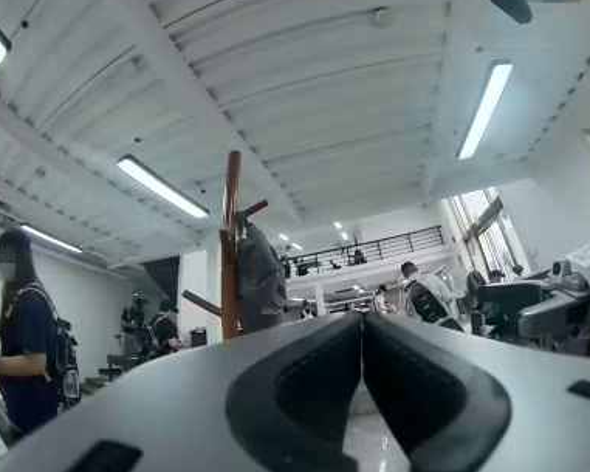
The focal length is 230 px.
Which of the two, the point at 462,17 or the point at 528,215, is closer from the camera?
the point at 462,17

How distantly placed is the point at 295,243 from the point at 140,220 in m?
2.75

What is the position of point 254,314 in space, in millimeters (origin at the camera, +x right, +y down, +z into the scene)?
(-93, 177, 537)

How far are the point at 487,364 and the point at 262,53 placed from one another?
1.83 m

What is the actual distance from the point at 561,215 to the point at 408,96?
3.23m

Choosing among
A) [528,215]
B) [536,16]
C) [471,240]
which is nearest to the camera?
[536,16]

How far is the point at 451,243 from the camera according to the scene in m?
4.54

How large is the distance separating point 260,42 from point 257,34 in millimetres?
59

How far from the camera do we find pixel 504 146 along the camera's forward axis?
2206 mm

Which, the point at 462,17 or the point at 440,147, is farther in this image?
the point at 440,147

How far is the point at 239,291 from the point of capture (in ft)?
1.71

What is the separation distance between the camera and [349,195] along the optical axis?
3338 mm

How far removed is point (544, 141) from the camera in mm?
1989

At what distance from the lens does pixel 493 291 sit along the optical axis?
0.887ft

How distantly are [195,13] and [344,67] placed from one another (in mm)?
1076

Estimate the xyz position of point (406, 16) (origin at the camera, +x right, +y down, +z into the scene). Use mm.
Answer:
(643, -1434, 999)

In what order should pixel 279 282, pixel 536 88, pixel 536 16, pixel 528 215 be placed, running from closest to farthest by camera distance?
pixel 279 282
pixel 536 16
pixel 536 88
pixel 528 215

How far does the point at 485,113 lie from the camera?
4.333 ft

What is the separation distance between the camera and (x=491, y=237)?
4.26 meters

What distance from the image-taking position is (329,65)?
1.43 metres

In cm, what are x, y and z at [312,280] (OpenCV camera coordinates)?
(36.1, 101.1, 528.6)

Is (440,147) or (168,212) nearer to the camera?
(440,147)

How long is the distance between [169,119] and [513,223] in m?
5.69
